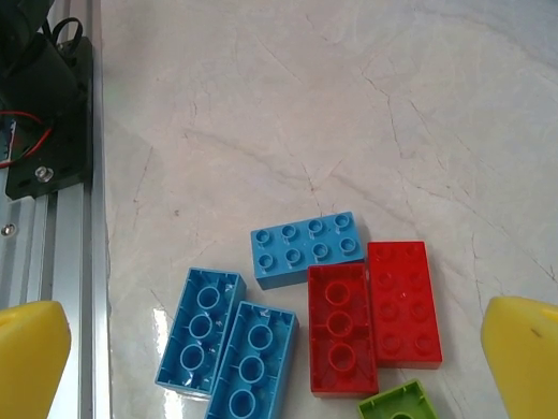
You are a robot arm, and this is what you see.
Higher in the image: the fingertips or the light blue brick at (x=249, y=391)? the fingertips
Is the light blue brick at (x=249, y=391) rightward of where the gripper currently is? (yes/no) no
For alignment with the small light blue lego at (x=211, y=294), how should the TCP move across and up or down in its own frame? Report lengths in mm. left: 34 mm, then down: 103 mm
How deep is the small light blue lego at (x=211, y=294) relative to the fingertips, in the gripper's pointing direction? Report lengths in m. 0.116 m
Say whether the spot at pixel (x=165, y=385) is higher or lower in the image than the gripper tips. lower
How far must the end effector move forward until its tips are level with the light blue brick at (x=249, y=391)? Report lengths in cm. 6.6 cm
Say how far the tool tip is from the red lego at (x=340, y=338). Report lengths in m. 0.136 m
